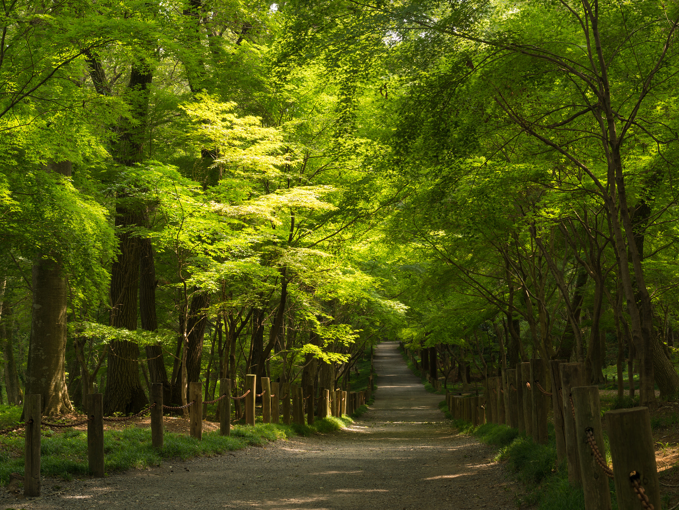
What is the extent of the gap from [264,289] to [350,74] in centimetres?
670

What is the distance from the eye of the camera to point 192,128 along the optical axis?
524 inches

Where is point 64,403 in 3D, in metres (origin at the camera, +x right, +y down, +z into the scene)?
(-6.20, 3.33, 12.64)

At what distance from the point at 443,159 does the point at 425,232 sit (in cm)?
546

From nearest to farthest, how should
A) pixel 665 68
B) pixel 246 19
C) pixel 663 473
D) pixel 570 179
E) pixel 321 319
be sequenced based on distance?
pixel 663 473, pixel 665 68, pixel 570 179, pixel 246 19, pixel 321 319

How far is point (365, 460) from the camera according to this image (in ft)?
32.4

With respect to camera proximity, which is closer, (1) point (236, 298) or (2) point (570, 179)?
(2) point (570, 179)

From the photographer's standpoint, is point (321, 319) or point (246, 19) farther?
point (321, 319)

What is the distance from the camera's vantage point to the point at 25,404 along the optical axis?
21.0ft

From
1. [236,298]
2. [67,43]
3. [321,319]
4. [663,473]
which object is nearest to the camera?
[663,473]

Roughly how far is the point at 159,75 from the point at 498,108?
13.4m

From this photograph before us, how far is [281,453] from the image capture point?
1117cm

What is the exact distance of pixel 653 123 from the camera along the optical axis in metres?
9.37

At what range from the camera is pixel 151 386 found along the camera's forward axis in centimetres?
911

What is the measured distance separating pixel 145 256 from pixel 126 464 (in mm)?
8435

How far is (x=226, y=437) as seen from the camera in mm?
11076

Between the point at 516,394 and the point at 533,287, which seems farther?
the point at 533,287

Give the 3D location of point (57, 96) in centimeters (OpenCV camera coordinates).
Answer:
(-430, -242, 856)

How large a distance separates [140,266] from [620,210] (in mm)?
11914

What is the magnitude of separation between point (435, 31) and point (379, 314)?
14.2 m

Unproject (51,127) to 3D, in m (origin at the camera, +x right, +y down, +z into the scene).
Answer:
(-4.62, -2.05, 9.01)

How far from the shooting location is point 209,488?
708cm

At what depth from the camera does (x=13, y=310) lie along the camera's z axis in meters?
25.7
